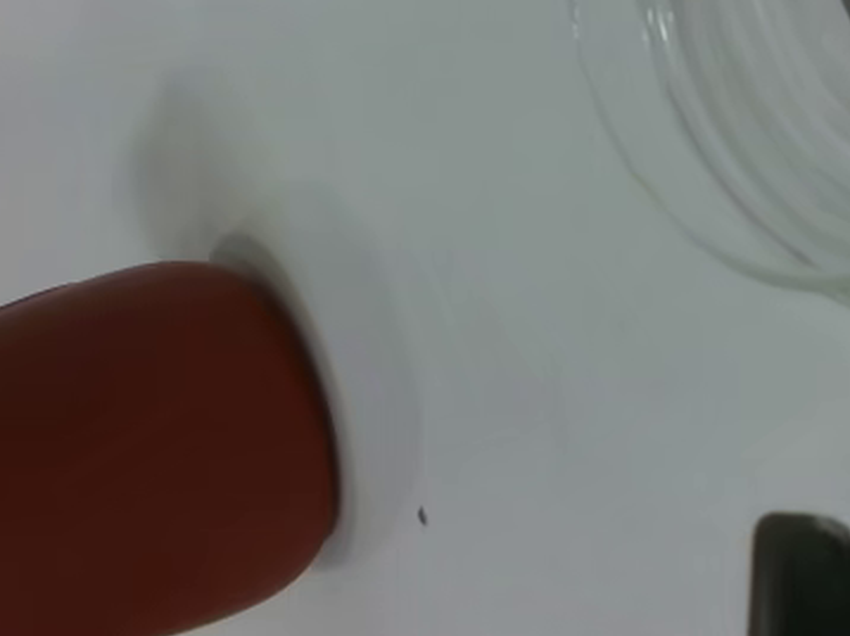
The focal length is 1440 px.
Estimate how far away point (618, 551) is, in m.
0.26
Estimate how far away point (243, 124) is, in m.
0.37
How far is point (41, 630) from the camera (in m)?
0.33
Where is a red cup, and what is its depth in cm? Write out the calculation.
Location: (115, 437)
Endpoints: (70, 288), (173, 631)
Apparent size = √((173 − 70)² + (631 − 288)²) = 358 px
True size ≈ 8.7 cm
Distance from the camera = focal length × true size ÷ apparent size = 1440 × 8.7 ÷ 358 = 35.0 cm
